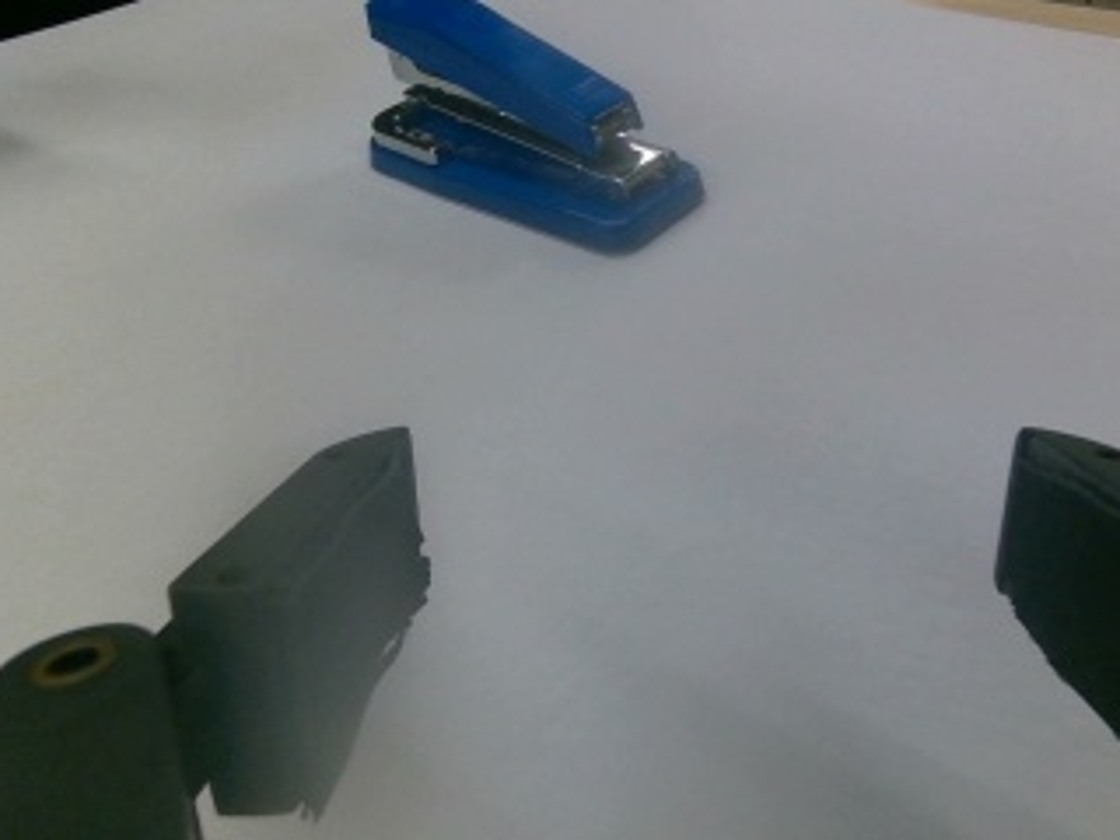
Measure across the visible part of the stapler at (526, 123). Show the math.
Actual size ≈ 5.5 cm
Edge pixels: (495, 210), (553, 49)
Size in the image = √((553 - 495)² + (210 - 49)²) = 171 px
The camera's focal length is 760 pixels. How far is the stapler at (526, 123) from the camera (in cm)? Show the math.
Depth = focal length × actual size / size in the image = 760 × 5.5 / 171 = 24.4 cm
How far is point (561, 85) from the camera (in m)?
0.238
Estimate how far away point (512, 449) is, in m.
0.185
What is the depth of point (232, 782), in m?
0.065
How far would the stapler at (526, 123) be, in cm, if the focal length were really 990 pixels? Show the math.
Depth = focal length × actual size / size in the image = 990 × 5.5 / 171 = 31.8 cm
